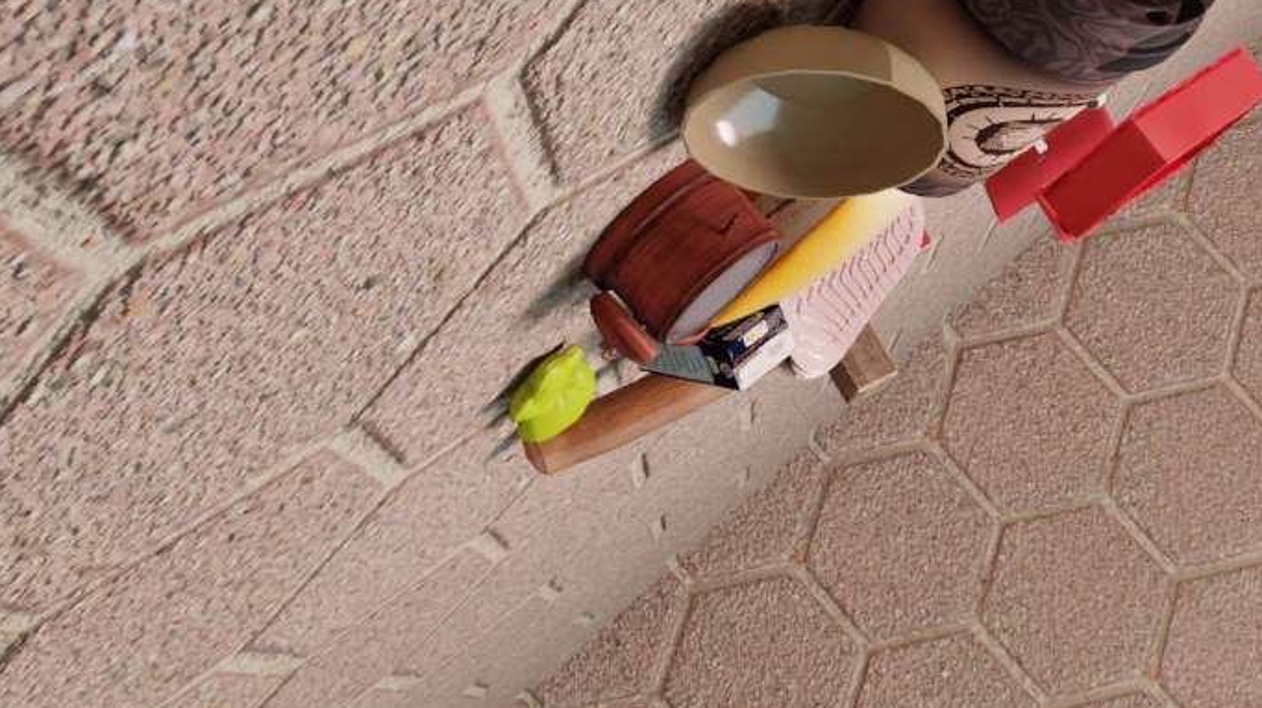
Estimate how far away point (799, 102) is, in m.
0.943
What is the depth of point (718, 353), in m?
1.256
